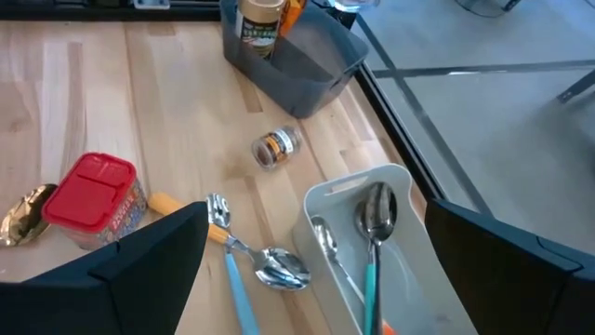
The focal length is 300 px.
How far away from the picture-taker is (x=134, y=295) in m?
0.065

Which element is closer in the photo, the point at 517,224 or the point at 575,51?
the point at 517,224

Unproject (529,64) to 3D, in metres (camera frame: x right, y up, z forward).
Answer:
(1.977, 0.854, 2.542)

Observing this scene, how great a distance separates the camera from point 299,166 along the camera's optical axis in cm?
40.5

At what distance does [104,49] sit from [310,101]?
0.981 ft

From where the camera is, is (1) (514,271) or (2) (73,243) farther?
(2) (73,243)

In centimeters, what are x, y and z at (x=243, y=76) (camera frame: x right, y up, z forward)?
(-8.2, 13.5, 46.2)

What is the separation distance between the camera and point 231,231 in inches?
13.27

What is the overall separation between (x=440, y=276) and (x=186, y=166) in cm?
31.5

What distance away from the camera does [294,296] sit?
31.9cm

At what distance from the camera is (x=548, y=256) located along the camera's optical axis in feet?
0.213

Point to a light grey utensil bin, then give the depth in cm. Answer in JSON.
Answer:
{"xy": [415, 279], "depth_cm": 35.9}

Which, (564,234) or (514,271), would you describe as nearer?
(514,271)

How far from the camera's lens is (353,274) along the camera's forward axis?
1.125ft

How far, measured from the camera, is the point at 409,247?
0.359 meters

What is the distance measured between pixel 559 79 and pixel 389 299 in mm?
3139

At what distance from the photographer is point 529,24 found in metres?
2.911

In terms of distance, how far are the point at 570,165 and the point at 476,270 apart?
2.571m
